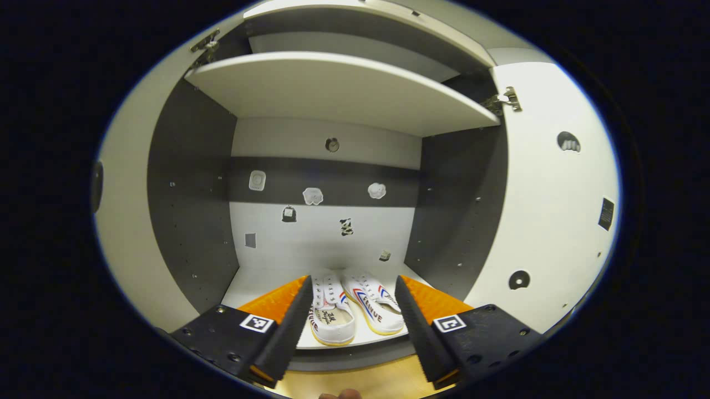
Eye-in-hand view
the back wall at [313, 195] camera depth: 404 millimetres
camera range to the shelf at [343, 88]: 209 millimetres
